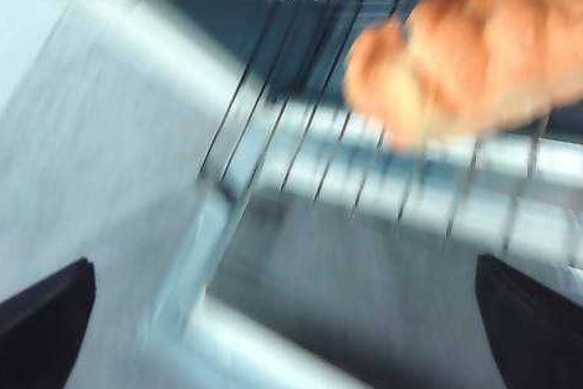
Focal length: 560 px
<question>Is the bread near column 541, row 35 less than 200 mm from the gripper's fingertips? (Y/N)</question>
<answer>Y</answer>
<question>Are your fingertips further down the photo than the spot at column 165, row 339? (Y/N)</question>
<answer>N</answer>
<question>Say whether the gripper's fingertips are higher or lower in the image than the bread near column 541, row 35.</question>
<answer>lower</answer>
